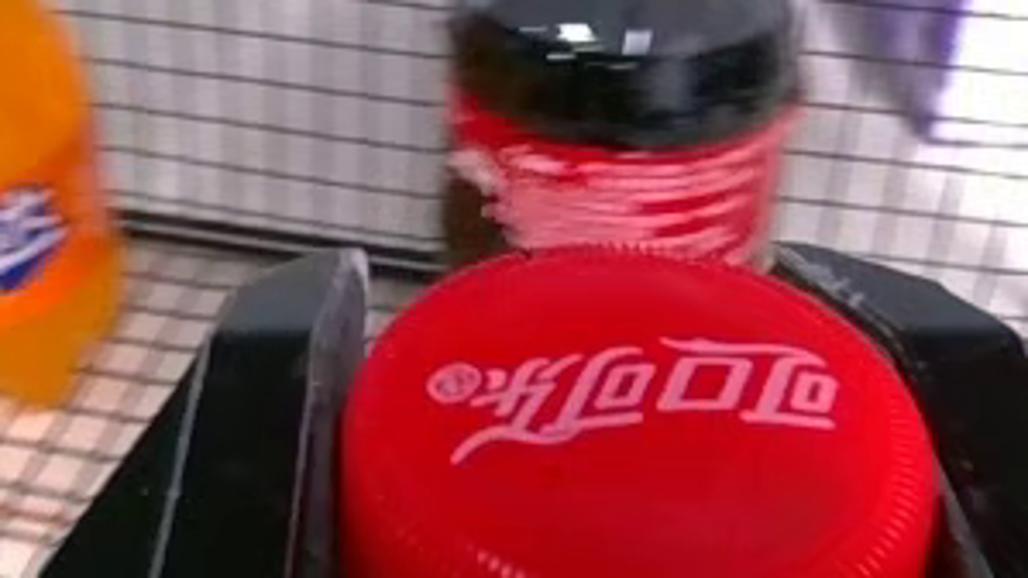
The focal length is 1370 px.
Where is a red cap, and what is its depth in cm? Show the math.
Position in the image: (637, 528)
Endpoints: (345, 552), (930, 552)
Apparent size = 930 - 345 = 585 px
True size ≈ 2.8 cm
Distance from the camera = focal length · true size / apparent size = 1370 · 2.8 / 585 = 6.6 cm
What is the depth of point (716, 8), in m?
0.222
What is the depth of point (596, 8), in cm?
21.8
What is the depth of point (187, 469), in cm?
7.0
